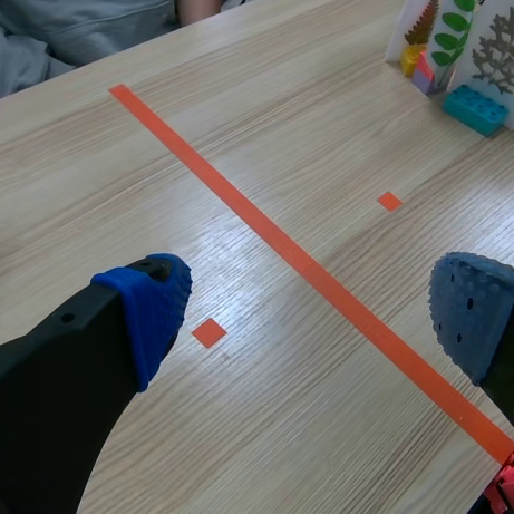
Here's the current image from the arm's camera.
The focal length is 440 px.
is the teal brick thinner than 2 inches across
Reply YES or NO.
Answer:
YES
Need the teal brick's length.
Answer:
Roughly 2.7 inches.
